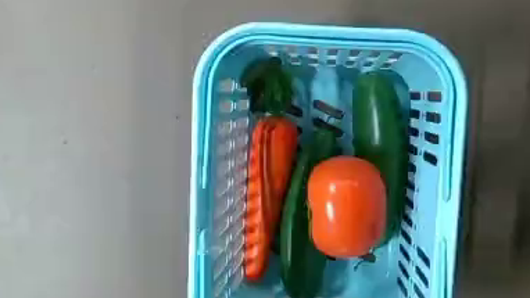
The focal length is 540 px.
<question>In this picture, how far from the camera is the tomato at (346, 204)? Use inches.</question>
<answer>Approximately 17.6 in.</answer>
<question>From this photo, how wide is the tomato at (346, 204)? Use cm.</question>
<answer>Approximately 6.6 cm.</answer>
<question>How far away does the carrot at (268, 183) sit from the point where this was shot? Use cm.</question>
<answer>Approximately 50.8 cm.</answer>
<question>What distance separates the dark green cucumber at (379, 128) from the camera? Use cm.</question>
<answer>Approximately 50.4 cm.</answer>
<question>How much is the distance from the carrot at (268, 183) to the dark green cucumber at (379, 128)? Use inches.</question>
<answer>Approximately 4.6 in.</answer>
